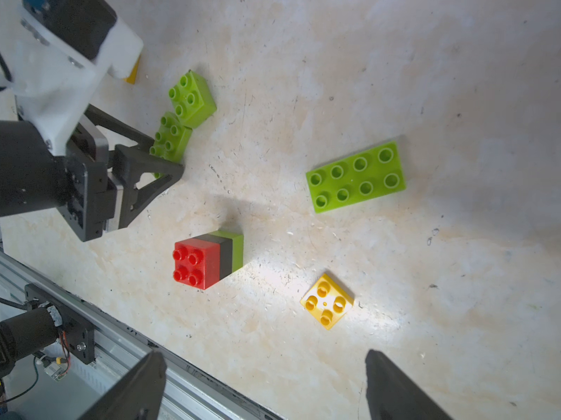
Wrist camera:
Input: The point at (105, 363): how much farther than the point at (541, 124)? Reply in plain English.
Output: Just about 19.7 centimetres.
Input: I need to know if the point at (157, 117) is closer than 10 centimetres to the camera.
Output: no
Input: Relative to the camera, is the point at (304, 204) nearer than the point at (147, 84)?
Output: yes
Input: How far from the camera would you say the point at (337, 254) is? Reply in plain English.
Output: The point at (337, 254) sits about 19.4 centimetres away.
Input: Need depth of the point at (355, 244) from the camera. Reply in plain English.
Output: That's 18.8 centimetres.
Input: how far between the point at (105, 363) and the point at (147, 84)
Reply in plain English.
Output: Straight line: 38.5 centimetres.
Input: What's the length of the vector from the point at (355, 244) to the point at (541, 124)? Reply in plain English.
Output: It comes to 12.0 centimetres.
